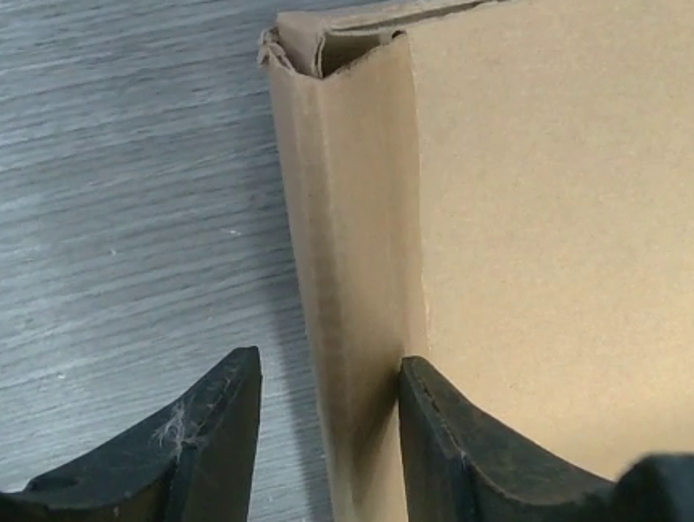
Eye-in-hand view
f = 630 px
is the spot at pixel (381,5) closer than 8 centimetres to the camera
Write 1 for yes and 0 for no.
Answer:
0
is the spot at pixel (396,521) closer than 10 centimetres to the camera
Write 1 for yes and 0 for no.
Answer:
0
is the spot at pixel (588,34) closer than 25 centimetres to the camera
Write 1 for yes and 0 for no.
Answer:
1
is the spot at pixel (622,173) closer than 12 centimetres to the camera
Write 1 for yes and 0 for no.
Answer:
0
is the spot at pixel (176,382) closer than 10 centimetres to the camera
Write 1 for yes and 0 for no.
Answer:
0
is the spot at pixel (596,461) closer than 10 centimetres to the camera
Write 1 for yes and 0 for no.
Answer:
0
